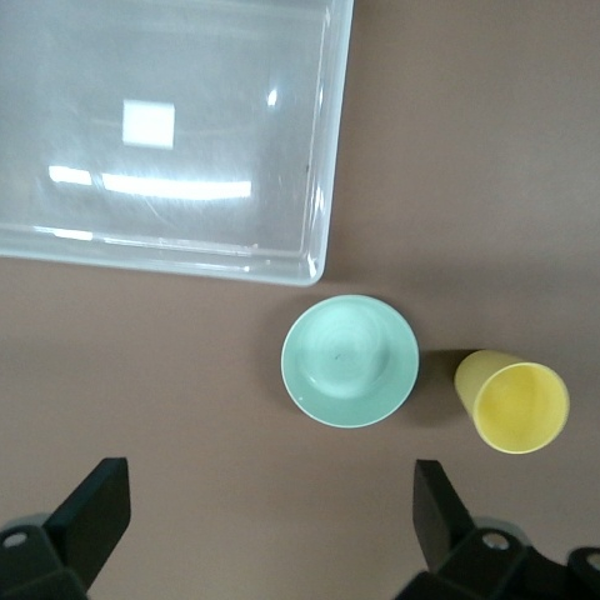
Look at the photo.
Guess how far the yellow cup is from the lens. The yellow cup sits about 45.4 centimetres away.
What forward advance puts the fingertips level with the mint-green bowl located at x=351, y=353? Still 30.5 centimetres.
The mint-green bowl, left of the hand or right of it? Easy: right.
